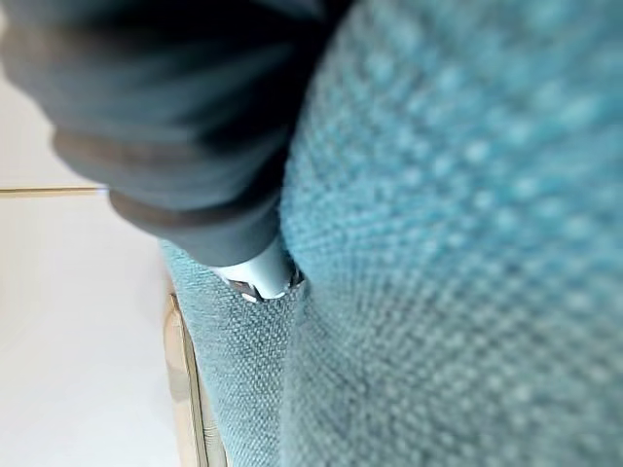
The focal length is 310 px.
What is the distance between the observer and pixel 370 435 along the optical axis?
6.8 cm

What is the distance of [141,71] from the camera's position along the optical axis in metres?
0.040

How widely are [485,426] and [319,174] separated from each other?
2.58 inches

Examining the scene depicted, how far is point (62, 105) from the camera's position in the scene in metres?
0.048

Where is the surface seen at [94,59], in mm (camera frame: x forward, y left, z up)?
(39, 26, 24)

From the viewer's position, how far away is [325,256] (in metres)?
0.082

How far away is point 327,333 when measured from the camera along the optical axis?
0.086 meters

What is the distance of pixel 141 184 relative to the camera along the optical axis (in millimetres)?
62

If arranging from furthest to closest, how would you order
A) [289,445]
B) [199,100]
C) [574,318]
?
[289,445] → [199,100] → [574,318]

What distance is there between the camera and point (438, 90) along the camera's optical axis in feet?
0.162

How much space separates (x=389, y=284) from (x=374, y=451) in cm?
3.7

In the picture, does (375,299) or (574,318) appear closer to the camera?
(574,318)

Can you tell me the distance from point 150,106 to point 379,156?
4.4 centimetres

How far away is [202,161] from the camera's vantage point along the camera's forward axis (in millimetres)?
70

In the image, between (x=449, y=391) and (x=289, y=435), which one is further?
(x=289, y=435)

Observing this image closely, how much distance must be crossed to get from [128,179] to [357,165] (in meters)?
0.051

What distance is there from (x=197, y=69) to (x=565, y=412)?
3.45 inches

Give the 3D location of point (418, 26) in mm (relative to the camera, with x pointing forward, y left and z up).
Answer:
(47, -18, 34)

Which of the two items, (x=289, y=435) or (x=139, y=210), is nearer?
(x=139, y=210)

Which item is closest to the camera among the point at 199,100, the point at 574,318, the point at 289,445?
the point at 574,318

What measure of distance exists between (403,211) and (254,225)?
3.9 centimetres

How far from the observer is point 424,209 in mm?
60

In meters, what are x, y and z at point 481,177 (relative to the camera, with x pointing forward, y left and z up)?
(0.052, -0.031, 0.012)
